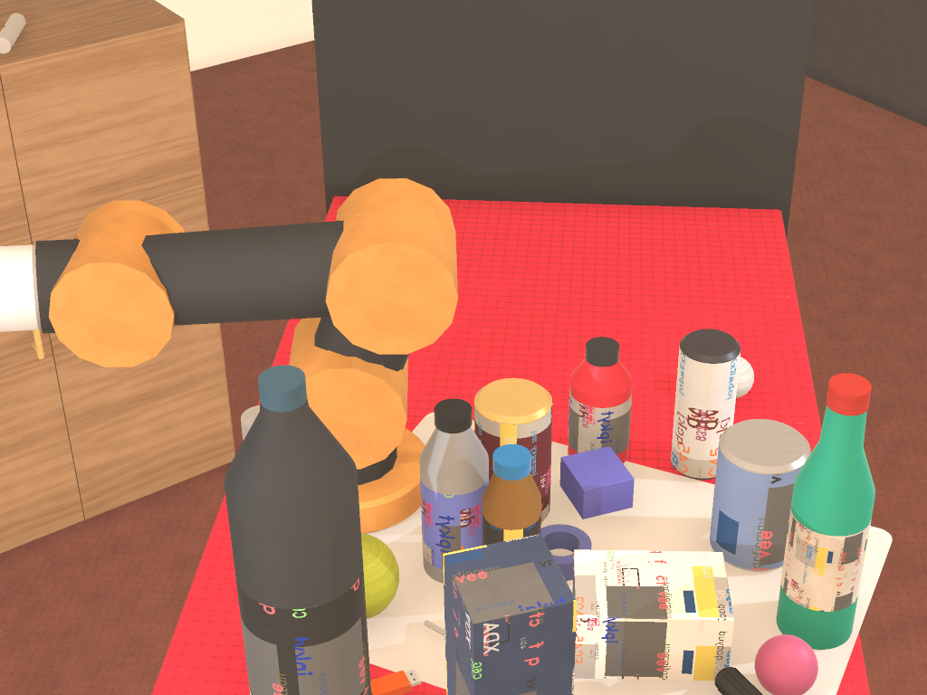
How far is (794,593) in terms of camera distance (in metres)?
1.164

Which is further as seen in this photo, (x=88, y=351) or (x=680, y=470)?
(x=680, y=470)

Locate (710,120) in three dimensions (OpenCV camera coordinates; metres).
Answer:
(0.289, -0.266, 1.758)

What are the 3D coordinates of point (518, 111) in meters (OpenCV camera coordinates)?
(0.065, -0.279, 1.774)

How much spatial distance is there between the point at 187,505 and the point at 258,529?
1.923 m

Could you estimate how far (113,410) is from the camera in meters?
2.733

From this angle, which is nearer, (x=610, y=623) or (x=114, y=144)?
(x=610, y=623)

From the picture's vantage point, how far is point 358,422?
4.104ft

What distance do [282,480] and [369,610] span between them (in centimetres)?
26.5

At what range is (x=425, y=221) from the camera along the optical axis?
1207 mm

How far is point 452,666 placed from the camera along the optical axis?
0.991 meters

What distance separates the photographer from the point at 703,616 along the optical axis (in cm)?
112.0

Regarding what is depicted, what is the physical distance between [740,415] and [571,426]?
185mm

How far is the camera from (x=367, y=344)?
1.210 meters

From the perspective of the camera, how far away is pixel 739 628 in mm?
1201

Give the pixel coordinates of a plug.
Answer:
[395, 683]

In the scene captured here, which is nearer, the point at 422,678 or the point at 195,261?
the point at 422,678

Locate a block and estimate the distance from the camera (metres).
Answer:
(597,482), 1.310 metres

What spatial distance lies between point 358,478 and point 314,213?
260.2 centimetres
